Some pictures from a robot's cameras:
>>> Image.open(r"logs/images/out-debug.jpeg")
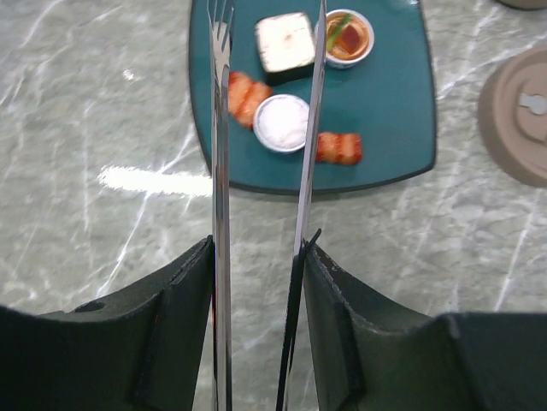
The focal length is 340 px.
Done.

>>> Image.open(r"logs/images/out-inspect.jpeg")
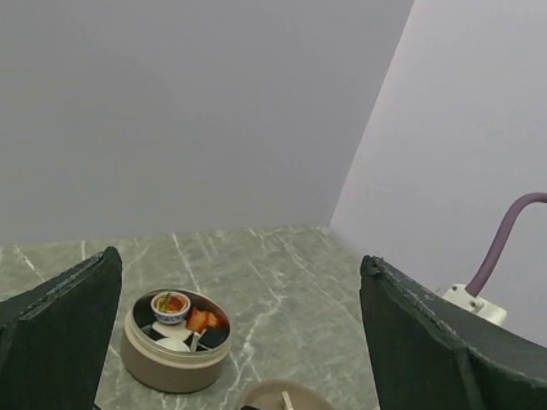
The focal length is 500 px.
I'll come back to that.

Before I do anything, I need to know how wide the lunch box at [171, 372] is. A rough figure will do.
Approx. 4 in.
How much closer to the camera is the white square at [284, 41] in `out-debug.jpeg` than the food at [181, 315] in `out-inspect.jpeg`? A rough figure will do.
12 in.
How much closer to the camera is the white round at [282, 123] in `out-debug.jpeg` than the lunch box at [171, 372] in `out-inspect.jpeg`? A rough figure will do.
10 in.
